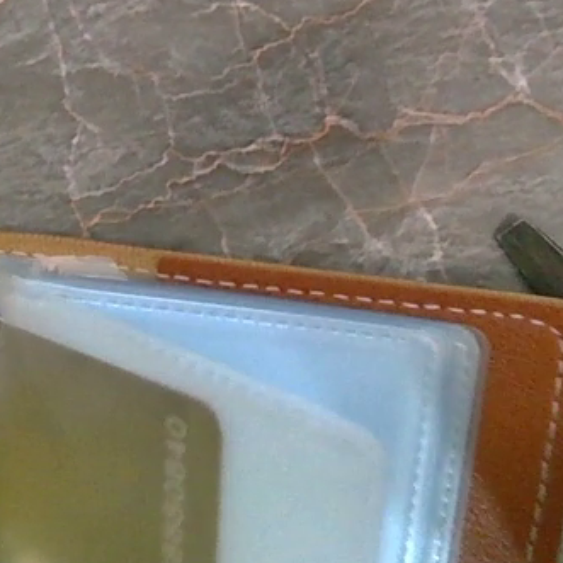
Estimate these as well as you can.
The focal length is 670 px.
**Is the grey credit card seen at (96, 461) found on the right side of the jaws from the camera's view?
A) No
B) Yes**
A

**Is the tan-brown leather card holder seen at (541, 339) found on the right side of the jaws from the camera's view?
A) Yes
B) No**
A

